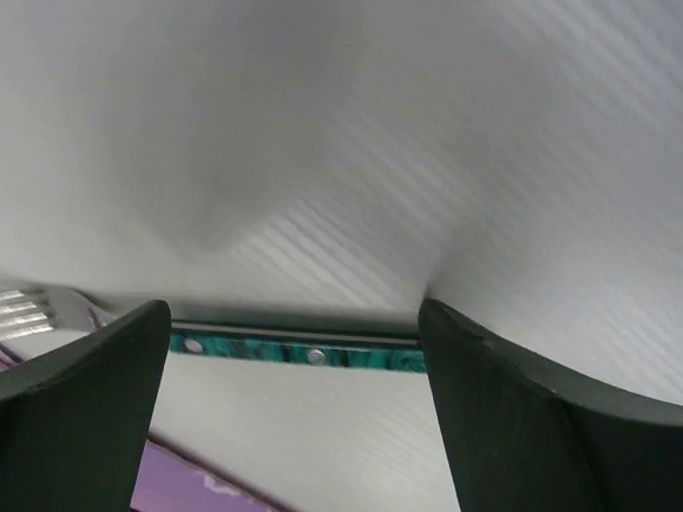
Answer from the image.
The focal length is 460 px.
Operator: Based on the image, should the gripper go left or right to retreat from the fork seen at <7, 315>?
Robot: right
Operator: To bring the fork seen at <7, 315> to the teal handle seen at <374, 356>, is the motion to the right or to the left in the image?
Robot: right
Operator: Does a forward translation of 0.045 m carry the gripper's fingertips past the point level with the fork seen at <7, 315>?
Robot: yes
